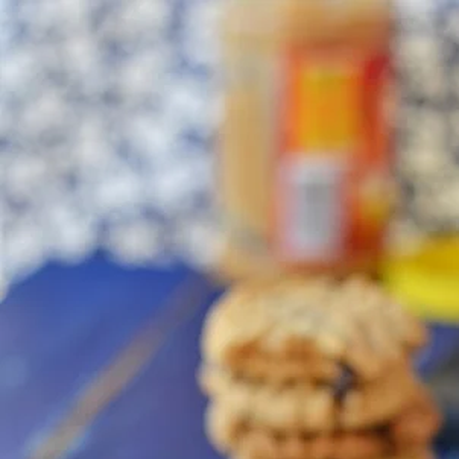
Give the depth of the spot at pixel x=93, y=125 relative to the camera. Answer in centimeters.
101.0cm
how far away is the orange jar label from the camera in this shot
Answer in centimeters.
86.4cm
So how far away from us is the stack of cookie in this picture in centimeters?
65.8cm
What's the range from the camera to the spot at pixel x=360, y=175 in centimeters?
87.0cm
